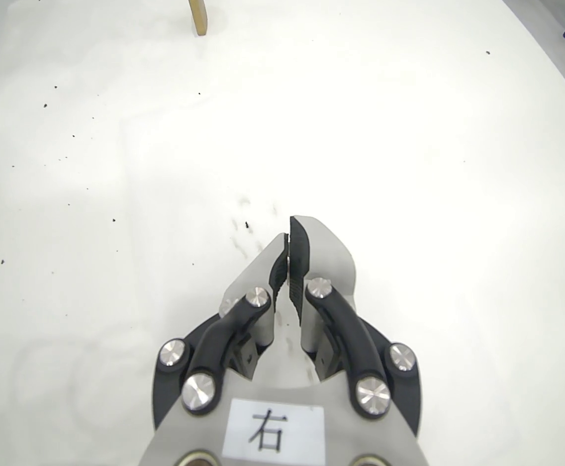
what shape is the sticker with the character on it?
it's roughly rectangular.

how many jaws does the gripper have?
the gripper has two jaws.

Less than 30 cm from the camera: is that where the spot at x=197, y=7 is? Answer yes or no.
yes

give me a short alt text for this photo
robot gripper over a white, speckled surface

